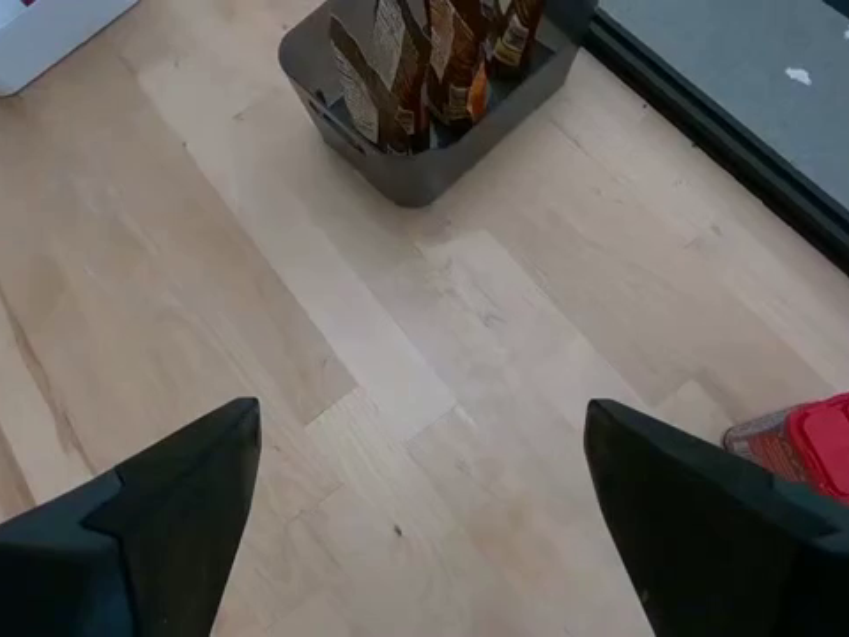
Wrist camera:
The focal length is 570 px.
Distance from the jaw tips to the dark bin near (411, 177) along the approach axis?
Roughly 29.1 cm.
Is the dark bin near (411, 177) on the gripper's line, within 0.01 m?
No.
